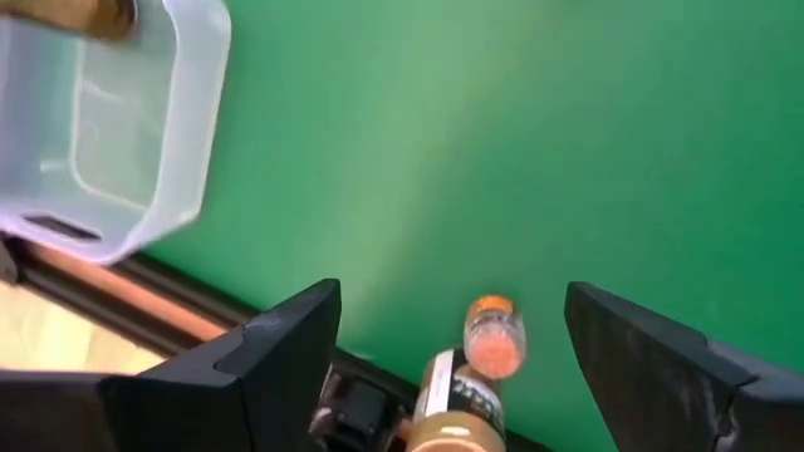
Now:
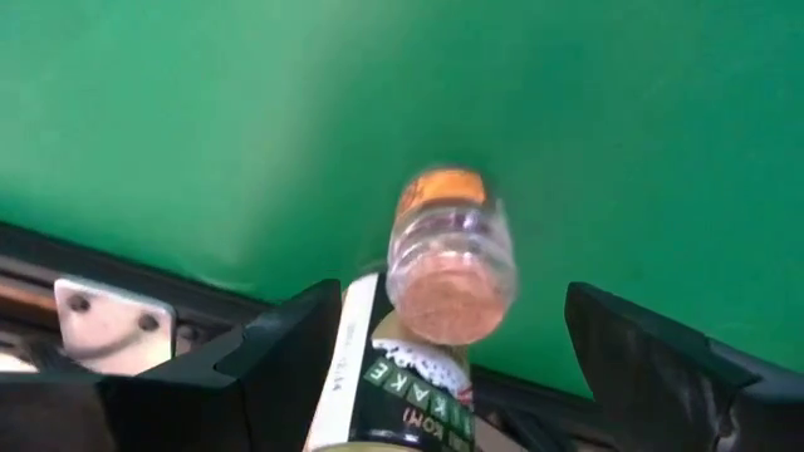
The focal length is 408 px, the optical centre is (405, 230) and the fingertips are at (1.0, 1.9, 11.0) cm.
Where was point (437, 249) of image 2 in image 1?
[488, 329]
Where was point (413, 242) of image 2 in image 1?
[477, 326]
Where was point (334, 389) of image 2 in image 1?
[436, 396]
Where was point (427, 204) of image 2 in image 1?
[484, 310]
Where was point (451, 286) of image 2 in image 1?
[494, 346]
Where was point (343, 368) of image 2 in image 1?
[439, 388]
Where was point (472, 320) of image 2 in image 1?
[504, 364]
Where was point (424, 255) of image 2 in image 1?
[482, 332]
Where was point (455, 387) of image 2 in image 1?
[495, 403]
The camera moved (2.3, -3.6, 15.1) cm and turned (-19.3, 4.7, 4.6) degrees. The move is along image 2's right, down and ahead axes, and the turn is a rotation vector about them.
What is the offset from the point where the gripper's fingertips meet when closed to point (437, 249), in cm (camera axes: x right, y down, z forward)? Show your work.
In image 1: (488, 329)
Lens distortion: small
With the camera's turn undone = (488, 329) rotated by (19.3, -4.7, -4.6) degrees = (454, 184)
Shift in y = 184 - 249 = -65 px
Pixels from centre = 184 - 230 = -46 px
Depth = (focal length × move down - pixels from centre × move ahead) / shift = (408 × (-3.6) - (-46) × 15.1) / (-65) = (-1468.8 - (-694.6)) / (-65) = -774.2 / (-65) = 11.9 cm
Right of the camera = (x - centre x) × depth / focal length = (437 - 405) × 11.9 / 408 = 0.9 cm
Down from the camera = (y - centre y) × depth / focal length = (249 - 230) × 11.9 / 408 = 0.6 cm
Offset = (right, down, depth) - fingertips = (0.9, 0.6, 11.9) - (1.0, 1.9, 11.0) = (-0.1, -1.3, 0.9) cm
Between the fingers? maybe
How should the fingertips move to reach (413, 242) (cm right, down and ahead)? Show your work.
In image 1: (477, 326)
Lens distortion: small
With the camera's turn undone = (477, 326) rotated by (19.3, -4.7, -4.6) degrees = (443, 182)
Shift in y = 182 - 242 = -60 px
Pixels from centre = 182 - 230 = -48 px
Depth = (focal length × move down - pixels from centre × move ahead) / shift = (408 × (-3.6) - (-48) × 15.1) / (-60) = (-1468.8 - (-724.8)) / (-60) = -744 / (-60) = 12.4 cm
Right of the camera = (x - centre x) × depth / focal length = (413 - 405) × 12.4 / 408 = 0.2 cm
Down from the camera = (y - centre y) × depth / focal length = (242 - 230) × 12.4 / 408 = 0.4 cm
Offset = (right, down, depth) - fingertips = (0.2, 0.4, 12.4) - (1.0, 1.9, 11.0) = (-0.8, -1.5, 1.4) cm
Between the fingers? no
